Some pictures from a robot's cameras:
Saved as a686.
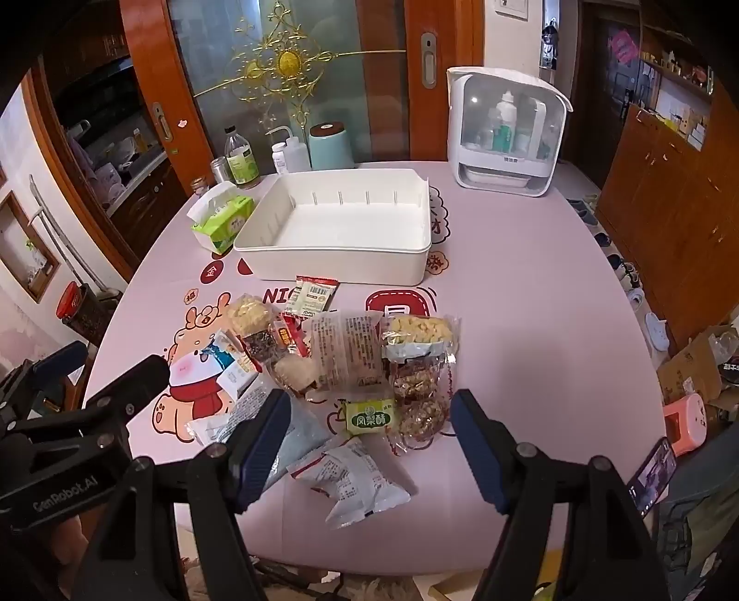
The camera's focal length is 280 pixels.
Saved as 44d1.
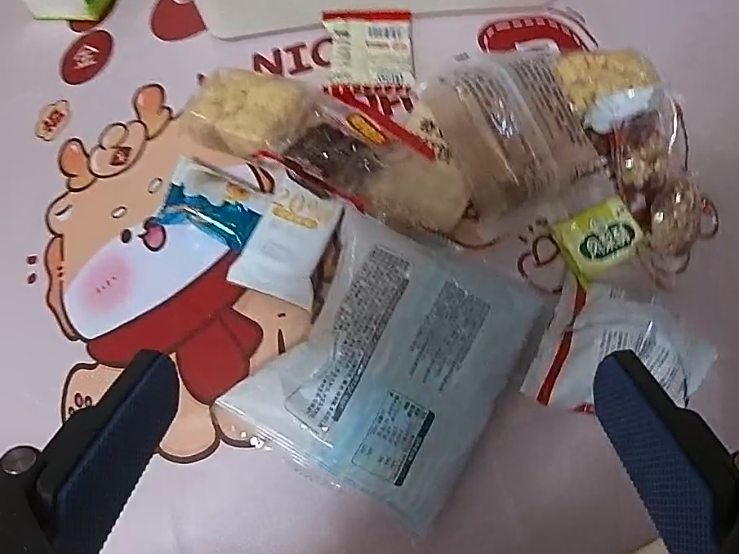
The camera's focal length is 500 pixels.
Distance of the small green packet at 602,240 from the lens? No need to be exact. 12 inches
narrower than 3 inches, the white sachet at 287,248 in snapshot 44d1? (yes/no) yes
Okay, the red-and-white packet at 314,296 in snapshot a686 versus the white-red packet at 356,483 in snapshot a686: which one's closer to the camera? the white-red packet
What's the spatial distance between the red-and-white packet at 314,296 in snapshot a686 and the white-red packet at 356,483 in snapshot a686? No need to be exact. 11 inches
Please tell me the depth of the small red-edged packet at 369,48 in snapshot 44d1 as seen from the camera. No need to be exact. 14 inches
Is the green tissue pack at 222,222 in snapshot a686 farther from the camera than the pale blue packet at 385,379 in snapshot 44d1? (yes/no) yes
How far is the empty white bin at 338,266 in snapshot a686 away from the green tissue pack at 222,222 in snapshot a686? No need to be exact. 12 inches
